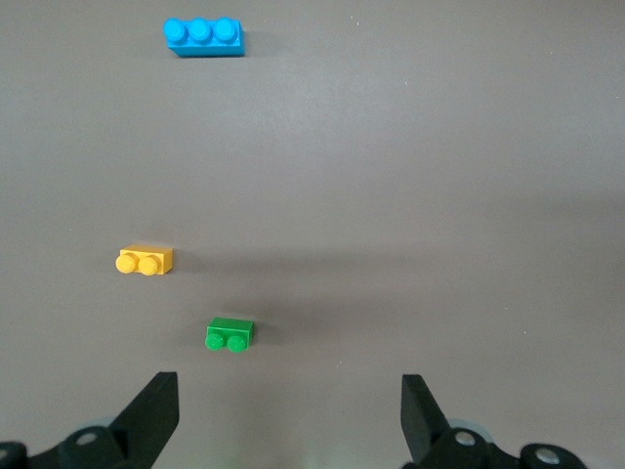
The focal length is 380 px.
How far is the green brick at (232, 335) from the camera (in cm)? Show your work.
True span ≈ 6.4 cm
Opposite edges: (207, 333), (251, 337)
Apparent span = √((251 - 207)² + (337 - 333)²) = 44 px
Distance from the camera = focal length · true span / apparent span = 380 · 6.4 / 44 = 55.3 cm
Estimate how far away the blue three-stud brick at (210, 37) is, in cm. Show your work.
True span ≈ 9.5 cm
Opposite edges: (166, 37), (243, 37)
Apparent span = 243 - 166 = 77 px
Distance from the camera = focal length · true span / apparent span = 380 · 9.5 / 77 = 46.9 cm
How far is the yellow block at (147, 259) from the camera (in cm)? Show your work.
True span ≈ 7.3 cm
Opposite edges: (118, 257), (172, 262)
Apparent span = √((172 - 118)² + (262 - 257)²) = 54 px
Distance from the camera = focal length · true span / apparent span = 380 · 7.3 / 54 = 51.4 cm
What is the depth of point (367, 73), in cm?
52.7
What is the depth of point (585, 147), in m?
0.550
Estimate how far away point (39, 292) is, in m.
0.582
